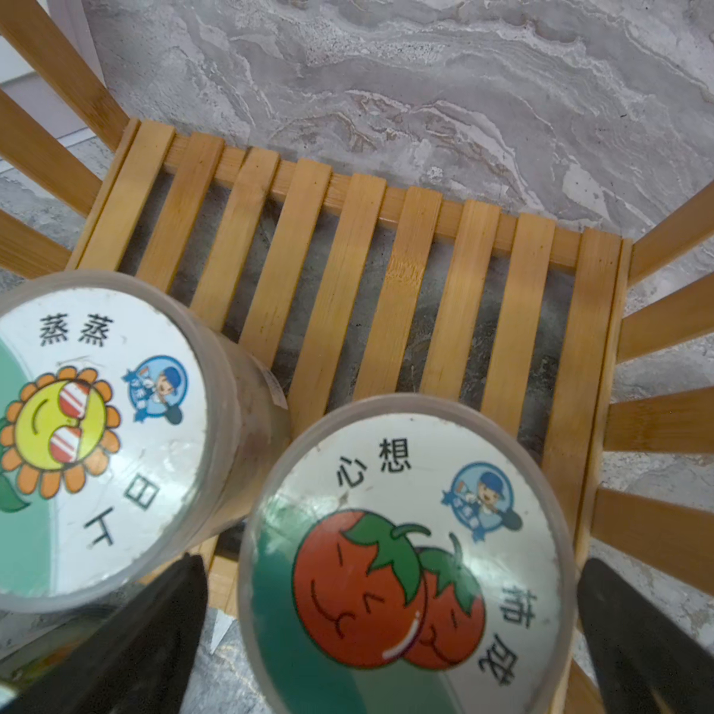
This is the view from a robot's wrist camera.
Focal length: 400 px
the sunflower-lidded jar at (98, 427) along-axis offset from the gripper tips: 0.02 meters
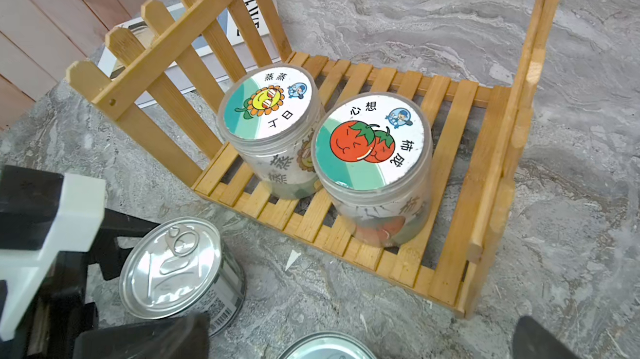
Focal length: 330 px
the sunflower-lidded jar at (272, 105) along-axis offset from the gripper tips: 0.18 meters
